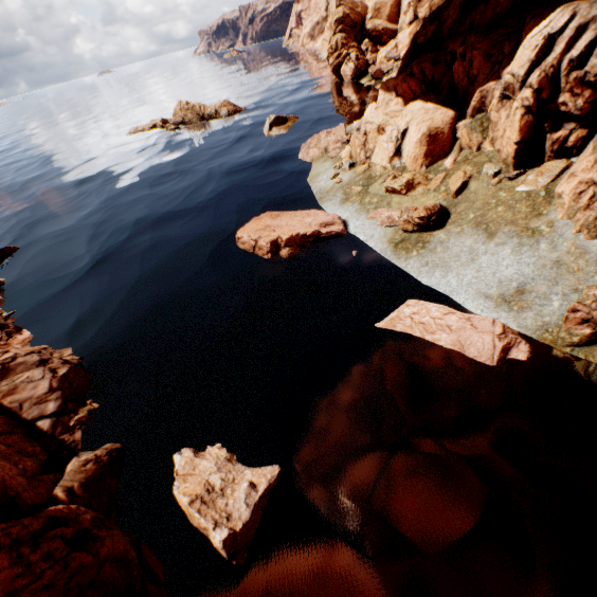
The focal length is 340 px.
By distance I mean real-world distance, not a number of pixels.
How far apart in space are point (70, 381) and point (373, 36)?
1925 inches

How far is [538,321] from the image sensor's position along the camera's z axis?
945 cm

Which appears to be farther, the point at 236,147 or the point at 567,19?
the point at 236,147

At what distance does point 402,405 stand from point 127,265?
15.2m

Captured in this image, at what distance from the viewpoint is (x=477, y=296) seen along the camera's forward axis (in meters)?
10.6

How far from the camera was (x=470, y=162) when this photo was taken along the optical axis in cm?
1340

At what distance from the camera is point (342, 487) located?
7558mm

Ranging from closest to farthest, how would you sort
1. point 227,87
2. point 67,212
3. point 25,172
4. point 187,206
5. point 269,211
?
point 269,211 → point 187,206 → point 67,212 → point 25,172 → point 227,87

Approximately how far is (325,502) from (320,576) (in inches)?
49.1

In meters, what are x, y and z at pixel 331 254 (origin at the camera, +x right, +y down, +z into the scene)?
(1.42, -1.89, 14.41)

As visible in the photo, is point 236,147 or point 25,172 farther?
point 25,172

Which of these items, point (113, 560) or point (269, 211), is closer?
point (113, 560)

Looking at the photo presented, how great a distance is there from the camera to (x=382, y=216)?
14.8m

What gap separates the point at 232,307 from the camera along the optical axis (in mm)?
13120

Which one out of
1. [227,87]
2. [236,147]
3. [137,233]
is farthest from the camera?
[227,87]

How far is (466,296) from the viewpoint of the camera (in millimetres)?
10823

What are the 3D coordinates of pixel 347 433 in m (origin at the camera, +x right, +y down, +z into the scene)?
(1.21, 3.32, 8.43)

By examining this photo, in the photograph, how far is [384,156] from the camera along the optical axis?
55.5ft

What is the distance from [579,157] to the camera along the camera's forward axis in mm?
10335

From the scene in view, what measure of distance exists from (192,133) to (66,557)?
4069 cm

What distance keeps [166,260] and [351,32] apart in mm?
41253

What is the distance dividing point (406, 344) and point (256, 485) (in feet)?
18.2

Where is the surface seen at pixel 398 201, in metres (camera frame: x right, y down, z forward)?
(4.41, -4.28, 14.85)
